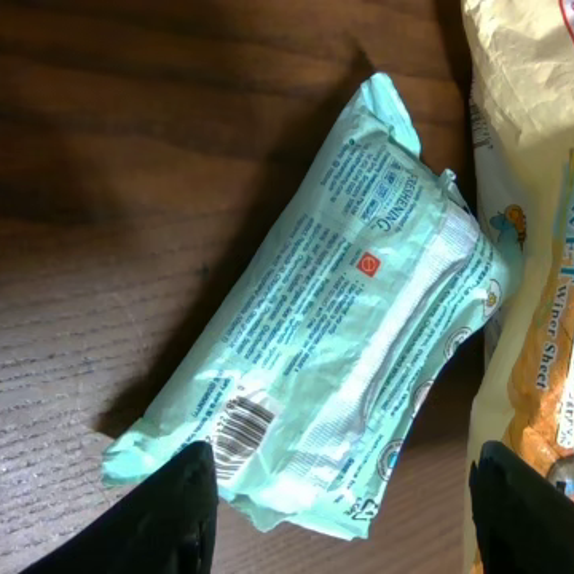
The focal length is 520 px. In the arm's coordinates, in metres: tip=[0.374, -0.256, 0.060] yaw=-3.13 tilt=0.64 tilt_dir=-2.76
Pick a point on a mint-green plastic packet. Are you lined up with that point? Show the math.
Mint-green plastic packet: at (337, 319)
Going straight down, the gripper lands at: (237, 387)
Error right in the picture ≈ 0.025 m
Error up in the picture ≈ 0.015 m
Picture right, in the arm's axes = (cos(yaw), sin(yaw)) = (cos(-3.13), sin(-3.13)) = (-1.000, -0.012)
Picture up, in the arm's axes = (-sin(yaw), cos(yaw)) = (0.012, -1.000)
Move = error right × picture right + error up × picture up = 0.025 × (-1.000, -0.012) + 0.015 × (0.012, -1.000) = (-0.025, -0.015) m
Goal = tip + move = (0.374, -0.256) + (-0.025, -0.015) = (0.349, -0.271) m
Length of the move = √((-0.025)² + (-0.015)²) = 0.029 m
Lined up (within 0.02 m)? 0.029 ≥ 0.02, so no
